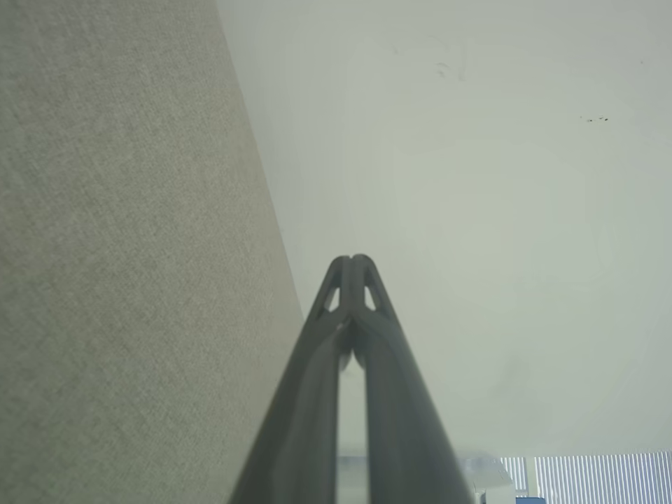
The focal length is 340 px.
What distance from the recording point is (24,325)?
5.54 inches

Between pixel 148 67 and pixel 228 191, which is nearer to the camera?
pixel 148 67

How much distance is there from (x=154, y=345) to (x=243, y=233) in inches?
5.54

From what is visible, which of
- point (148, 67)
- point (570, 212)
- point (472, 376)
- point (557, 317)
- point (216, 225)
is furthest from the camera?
point (472, 376)

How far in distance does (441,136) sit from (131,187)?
1.603 ft

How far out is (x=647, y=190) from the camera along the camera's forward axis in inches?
21.90

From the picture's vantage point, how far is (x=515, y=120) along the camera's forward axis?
20.73 inches

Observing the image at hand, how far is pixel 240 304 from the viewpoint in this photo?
0.314 m

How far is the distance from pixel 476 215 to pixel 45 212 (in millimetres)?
624

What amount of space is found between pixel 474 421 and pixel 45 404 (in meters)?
1.137

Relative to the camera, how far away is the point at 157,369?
211 mm

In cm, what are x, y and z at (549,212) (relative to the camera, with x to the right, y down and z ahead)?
(40.0, -7.5, 61.2)

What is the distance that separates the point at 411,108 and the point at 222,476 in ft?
1.727

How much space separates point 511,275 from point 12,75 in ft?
2.519

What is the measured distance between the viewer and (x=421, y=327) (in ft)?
2.721

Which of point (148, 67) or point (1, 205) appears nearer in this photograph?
point (1, 205)

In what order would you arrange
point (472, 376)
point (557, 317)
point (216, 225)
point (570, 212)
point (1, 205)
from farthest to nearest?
point (472, 376) → point (557, 317) → point (570, 212) → point (216, 225) → point (1, 205)

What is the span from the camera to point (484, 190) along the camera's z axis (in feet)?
1.987

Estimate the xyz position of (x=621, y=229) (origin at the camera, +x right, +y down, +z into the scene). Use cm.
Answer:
(54.7, -4.3, 60.8)

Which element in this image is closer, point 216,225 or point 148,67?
point 148,67

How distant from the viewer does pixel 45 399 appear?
14.8cm

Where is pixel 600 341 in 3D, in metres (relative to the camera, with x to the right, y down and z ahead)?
(0.636, 0.216, 0.774)

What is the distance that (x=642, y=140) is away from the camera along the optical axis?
51.1 cm
